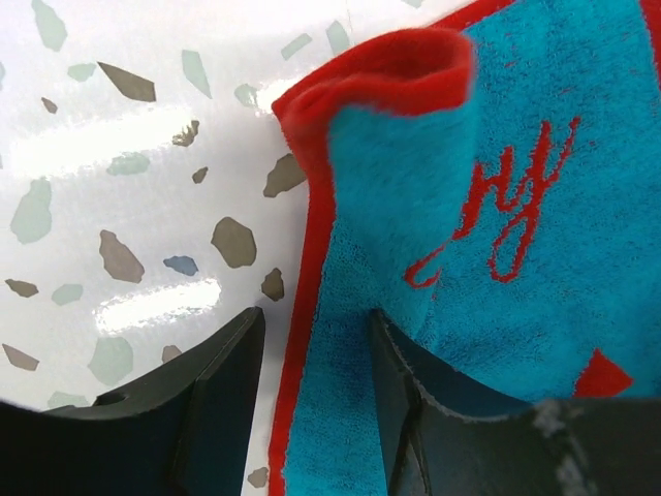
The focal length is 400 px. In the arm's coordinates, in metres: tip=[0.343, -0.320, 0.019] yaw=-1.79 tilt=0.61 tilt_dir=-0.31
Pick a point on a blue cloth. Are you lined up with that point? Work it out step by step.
Blue cloth: pixel (563, 61)
Going straight down, the gripper lands at: (314, 316)
Error right in the image ≈ 0.085 m
Error up in the image ≈ 0.091 m
Image right, in the arm's axes = (cos(yaw), sin(yaw)) = (cos(-1.79), sin(-1.79)) = (-0.217, -0.976)
Image up, in the arm's axes = (-sin(yaw), cos(yaw)) = (0.976, -0.217)
Move = error right * image right + error up * image up = 0.085 * (-0.217, -0.976) + 0.091 * (0.976, -0.217) = (0.070, -0.103) m
Goal = tip + move = (0.343, -0.320) + (0.070, -0.103) = (0.413, -0.423) m
Distance to move = sqrt(0.070^2 + (-0.103)^2) = 0.125 m
Lined up (within 0.02 m)? 0.125 >= 0.02, so no
